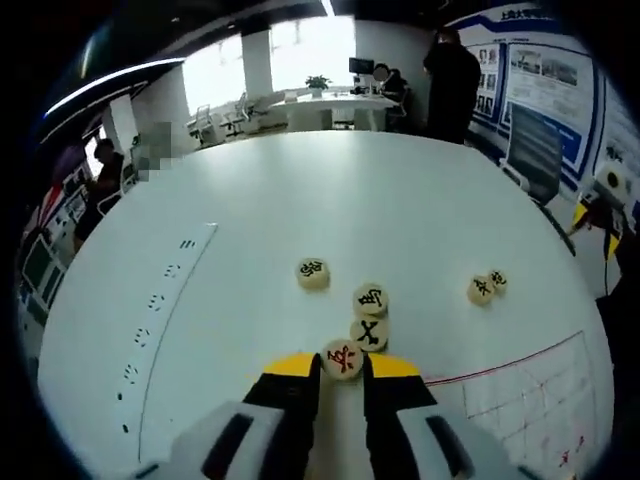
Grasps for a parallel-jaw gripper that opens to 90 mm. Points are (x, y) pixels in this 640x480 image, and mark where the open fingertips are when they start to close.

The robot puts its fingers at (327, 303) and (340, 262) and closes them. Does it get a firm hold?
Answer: No

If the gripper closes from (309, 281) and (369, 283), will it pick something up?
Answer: No

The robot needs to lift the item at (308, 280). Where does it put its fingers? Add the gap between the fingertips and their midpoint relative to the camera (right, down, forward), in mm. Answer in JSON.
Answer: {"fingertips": [[285, 280], [340, 271]], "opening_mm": 48, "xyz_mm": [-19, 15, 179]}

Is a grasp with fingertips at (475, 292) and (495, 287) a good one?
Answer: No

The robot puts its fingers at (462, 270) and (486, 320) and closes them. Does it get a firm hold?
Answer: Yes

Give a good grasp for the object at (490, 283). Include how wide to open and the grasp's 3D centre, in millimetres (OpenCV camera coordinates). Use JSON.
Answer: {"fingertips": [[474, 270], [497, 310]], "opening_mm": 48, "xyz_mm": [142, 29, 161]}

